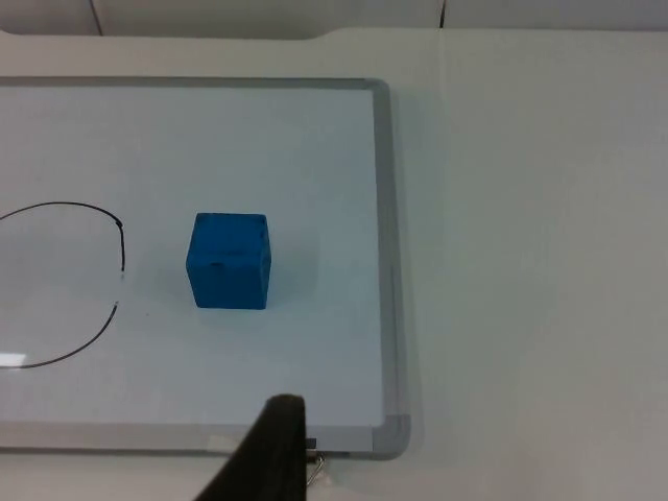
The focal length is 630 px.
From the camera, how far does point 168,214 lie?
0.52 metres

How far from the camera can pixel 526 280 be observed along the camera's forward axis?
0.48 metres

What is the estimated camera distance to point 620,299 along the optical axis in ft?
1.53

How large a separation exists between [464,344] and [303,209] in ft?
0.57

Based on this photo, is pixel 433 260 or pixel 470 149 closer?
pixel 433 260

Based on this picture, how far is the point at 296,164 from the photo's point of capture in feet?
1.83

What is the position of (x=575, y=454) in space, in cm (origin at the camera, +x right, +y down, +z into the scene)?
(14.8, 11.4, 39.2)

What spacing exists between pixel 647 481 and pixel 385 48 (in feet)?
1.61

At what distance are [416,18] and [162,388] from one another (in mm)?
515

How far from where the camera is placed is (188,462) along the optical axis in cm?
39.2

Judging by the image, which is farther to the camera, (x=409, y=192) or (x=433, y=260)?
(x=409, y=192)

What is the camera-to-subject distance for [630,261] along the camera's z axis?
489mm

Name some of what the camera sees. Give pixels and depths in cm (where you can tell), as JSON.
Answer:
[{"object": "blue cube", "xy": [230, 261], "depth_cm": 42.0}, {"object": "cream table", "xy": [522, 261], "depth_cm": 49.0}, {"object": "ring", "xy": [104, 261]}]

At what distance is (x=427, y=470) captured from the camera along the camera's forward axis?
15.23 inches

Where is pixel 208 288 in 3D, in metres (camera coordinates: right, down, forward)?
(-0.086, 0.014, 0.440)

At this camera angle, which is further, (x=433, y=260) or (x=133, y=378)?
(x=433, y=260)

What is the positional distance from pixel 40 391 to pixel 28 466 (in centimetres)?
4.9

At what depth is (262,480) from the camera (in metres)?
0.09
